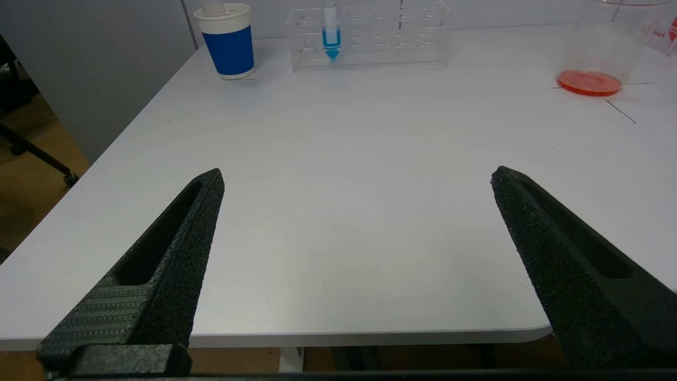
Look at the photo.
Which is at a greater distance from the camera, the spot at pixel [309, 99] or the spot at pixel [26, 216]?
The spot at pixel [26, 216].
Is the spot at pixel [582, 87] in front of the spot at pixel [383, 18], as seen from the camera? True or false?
True.
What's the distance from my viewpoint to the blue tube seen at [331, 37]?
Around 0.51 metres.
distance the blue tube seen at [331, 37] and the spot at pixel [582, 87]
Around 0.34 metres.
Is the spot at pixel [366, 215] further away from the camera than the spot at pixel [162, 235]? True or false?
True.
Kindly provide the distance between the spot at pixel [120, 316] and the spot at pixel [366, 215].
Around 0.24 metres.
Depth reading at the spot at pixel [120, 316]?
Around 0.07 metres.
